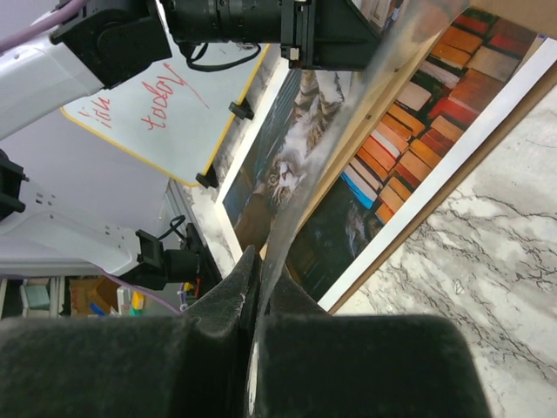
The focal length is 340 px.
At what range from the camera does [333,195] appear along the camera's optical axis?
1.233 feet

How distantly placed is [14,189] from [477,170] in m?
0.476

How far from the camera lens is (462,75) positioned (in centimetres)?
26.6

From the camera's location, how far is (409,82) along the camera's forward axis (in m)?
0.309

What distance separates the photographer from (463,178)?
0.262m

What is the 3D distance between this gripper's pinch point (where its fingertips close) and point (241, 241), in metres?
0.393

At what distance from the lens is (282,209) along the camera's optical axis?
44.8 cm

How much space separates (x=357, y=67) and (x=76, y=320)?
0.310m

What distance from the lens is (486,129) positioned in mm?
248

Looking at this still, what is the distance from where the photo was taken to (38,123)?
0.666m

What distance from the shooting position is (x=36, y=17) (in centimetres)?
56.9

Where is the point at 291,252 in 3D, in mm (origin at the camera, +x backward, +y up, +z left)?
(-428, -51, -12)

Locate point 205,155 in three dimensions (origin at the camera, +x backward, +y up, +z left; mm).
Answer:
(-598, 98, 132)

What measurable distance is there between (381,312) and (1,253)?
82.9 centimetres

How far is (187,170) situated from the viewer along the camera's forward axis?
620mm

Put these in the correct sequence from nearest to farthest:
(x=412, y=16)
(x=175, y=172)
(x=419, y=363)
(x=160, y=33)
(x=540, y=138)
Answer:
(x=419, y=363), (x=540, y=138), (x=160, y=33), (x=412, y=16), (x=175, y=172)

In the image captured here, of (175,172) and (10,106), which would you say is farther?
(175,172)

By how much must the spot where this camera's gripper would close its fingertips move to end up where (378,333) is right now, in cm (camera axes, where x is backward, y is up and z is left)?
(11.6, 0.8, -1.5)

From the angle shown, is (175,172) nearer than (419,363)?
No

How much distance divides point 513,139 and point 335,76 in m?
0.211

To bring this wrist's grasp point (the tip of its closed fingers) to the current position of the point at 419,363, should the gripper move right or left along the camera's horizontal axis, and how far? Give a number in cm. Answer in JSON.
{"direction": "right", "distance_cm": 1.9}

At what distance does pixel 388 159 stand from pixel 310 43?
125mm

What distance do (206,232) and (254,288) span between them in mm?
574

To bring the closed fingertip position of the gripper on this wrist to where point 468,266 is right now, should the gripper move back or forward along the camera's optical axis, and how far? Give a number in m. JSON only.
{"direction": "forward", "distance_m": 0.106}

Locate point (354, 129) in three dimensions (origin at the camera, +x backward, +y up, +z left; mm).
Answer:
(-340, 82, -73)

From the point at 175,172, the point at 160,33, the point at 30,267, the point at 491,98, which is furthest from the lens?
the point at 30,267

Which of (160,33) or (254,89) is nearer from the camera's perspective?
(160,33)
